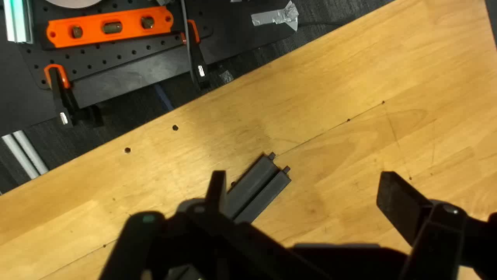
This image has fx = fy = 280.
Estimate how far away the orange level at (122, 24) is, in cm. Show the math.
Physical size ~ 20.0 cm
Edge pixels: (46, 35), (173, 18)
Size in the image = sqrt((173 - 46)**2 + (35 - 18)**2) = 128 px
Depth = focal length * physical size / size in the image = 280 * 20.0 / 128 = 43.8 cm
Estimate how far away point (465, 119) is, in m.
0.51
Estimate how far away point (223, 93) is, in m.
0.44
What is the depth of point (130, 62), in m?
0.50
